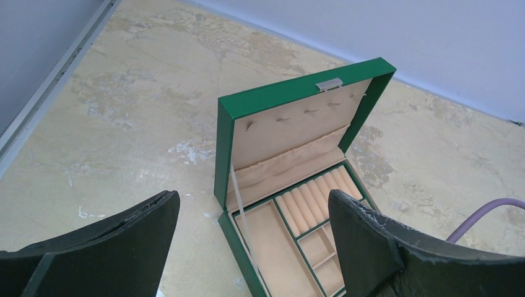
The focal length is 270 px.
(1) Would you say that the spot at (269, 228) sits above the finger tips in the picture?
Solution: No.
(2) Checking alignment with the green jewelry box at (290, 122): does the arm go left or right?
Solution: That's right.
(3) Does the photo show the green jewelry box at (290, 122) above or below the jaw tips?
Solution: In the photo, the green jewelry box at (290, 122) is above the jaw tips.
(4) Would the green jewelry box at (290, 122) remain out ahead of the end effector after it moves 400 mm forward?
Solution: no
